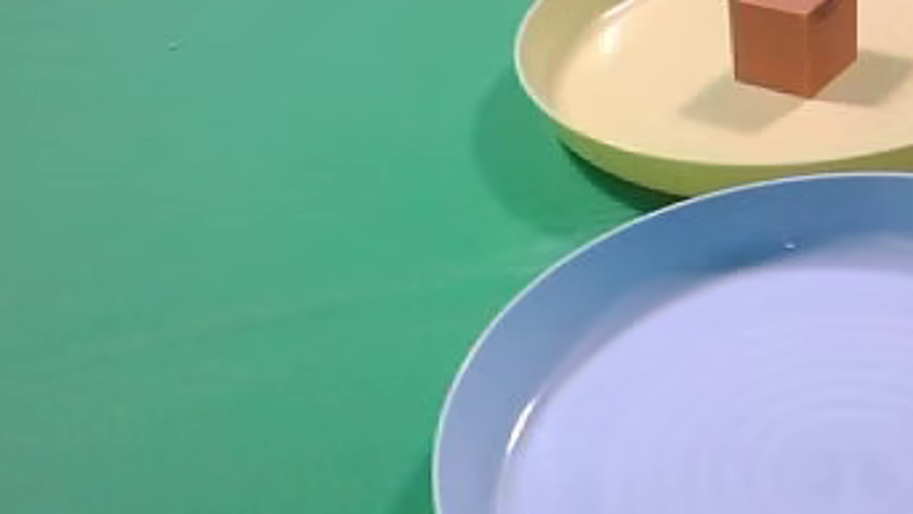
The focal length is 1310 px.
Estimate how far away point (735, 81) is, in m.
0.47
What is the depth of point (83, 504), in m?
0.36
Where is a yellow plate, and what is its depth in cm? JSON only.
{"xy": [602, 75], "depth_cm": 48.9}
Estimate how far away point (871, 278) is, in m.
0.37
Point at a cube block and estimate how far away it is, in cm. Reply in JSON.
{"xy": [794, 25], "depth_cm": 44.3}
